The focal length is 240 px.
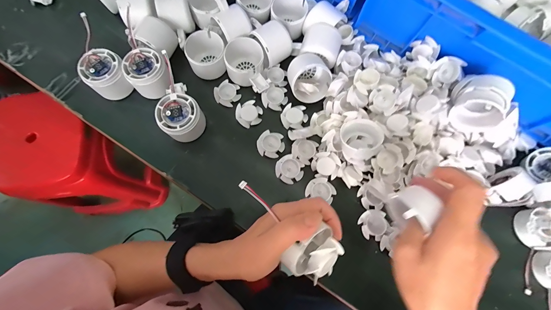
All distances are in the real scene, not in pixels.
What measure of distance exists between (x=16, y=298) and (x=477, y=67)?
1.897 feet

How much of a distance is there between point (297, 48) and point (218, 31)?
0.13m

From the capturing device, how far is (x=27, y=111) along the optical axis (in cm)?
68.6

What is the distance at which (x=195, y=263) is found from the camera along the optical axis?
25.1 centimetres

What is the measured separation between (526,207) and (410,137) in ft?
0.66

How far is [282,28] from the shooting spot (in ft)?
1.20

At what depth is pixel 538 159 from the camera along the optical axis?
35.9 centimetres

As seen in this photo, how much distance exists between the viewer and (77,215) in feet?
3.87

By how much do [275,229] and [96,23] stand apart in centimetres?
47.7

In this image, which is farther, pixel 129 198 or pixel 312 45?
pixel 129 198

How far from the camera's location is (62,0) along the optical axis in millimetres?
433

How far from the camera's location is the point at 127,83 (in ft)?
1.17

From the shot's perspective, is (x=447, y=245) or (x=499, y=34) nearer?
(x=447, y=245)

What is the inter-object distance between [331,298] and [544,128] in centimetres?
44.8

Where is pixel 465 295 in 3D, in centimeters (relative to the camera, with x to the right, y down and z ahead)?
(14.6, 10.8, 19.0)

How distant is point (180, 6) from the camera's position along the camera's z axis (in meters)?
0.38

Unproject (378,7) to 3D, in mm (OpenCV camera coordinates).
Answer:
(147, -211, 356)

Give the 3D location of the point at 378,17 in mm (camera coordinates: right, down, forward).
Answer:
(152, -204, 369)

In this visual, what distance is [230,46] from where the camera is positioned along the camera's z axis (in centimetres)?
37.5

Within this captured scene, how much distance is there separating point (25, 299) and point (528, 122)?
0.63 metres

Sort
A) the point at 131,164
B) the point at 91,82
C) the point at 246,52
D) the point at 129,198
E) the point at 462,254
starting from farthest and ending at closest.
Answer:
the point at 131,164
the point at 129,198
the point at 246,52
the point at 91,82
the point at 462,254

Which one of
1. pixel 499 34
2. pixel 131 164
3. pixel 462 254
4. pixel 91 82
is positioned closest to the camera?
pixel 462 254

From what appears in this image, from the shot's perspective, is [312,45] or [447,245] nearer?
[447,245]
